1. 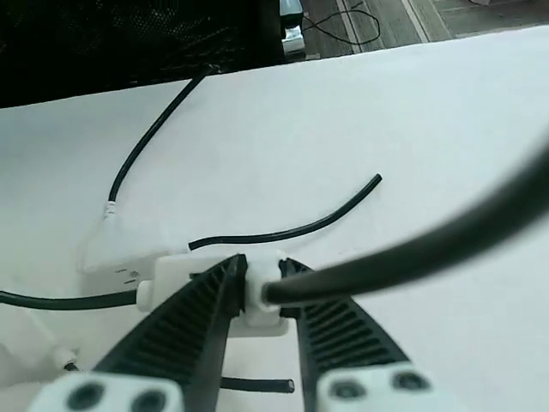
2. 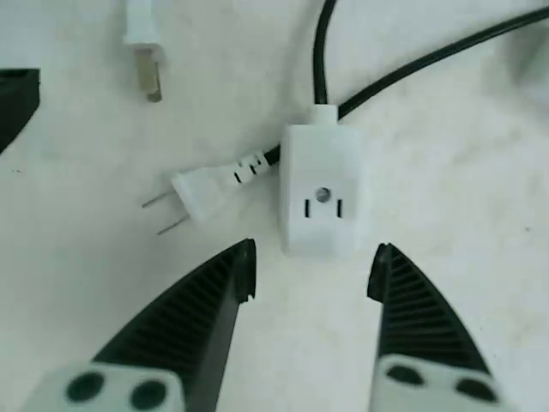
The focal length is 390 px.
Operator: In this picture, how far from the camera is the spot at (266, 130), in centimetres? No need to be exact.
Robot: 16 cm.
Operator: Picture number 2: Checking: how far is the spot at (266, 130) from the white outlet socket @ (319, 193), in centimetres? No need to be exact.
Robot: 4 cm.
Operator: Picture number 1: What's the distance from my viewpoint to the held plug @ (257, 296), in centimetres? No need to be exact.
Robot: 12 cm.
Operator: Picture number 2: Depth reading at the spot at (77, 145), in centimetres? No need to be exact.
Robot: 16 cm.
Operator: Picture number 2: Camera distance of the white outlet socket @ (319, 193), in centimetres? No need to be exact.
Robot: 14 cm.
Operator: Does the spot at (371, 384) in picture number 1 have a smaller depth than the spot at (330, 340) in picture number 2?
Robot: Yes.
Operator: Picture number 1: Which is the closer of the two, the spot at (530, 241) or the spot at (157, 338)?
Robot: The spot at (157, 338).
